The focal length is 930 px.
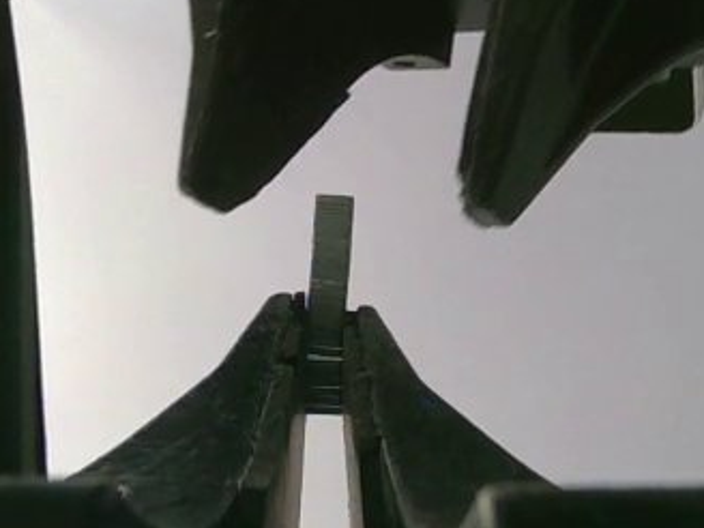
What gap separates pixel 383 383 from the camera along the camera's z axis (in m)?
0.102

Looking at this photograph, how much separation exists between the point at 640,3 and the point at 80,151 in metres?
0.861

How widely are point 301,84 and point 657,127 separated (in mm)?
134

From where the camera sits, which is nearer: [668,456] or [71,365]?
[668,456]

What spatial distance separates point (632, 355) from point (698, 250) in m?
0.084

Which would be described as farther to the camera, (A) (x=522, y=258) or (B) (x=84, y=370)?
(B) (x=84, y=370)

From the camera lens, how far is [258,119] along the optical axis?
0.593ft

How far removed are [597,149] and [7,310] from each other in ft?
10.051

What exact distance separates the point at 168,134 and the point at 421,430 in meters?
0.849

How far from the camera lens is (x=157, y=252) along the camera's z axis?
2.894 ft

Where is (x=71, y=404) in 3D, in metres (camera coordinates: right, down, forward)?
(-0.268, 0.133, 0.894)

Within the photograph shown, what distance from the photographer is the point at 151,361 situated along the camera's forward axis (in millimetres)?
859

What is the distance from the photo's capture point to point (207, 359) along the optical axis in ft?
2.724

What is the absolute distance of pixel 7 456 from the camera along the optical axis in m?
3.247

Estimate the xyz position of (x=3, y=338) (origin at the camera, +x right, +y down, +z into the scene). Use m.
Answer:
(-1.253, 0.263, 3.335)

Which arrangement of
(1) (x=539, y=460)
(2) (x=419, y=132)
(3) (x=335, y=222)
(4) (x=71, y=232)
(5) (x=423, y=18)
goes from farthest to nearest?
1. (4) (x=71, y=232)
2. (2) (x=419, y=132)
3. (1) (x=539, y=460)
4. (5) (x=423, y=18)
5. (3) (x=335, y=222)

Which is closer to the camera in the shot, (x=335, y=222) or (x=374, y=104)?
(x=335, y=222)

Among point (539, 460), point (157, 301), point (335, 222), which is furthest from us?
point (157, 301)

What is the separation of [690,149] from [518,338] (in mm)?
181

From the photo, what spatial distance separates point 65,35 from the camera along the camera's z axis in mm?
1014

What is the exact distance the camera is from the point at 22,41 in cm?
104.7

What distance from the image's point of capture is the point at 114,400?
2.853 feet

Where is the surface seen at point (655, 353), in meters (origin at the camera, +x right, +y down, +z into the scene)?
(0.204, 0.059, 0.633)
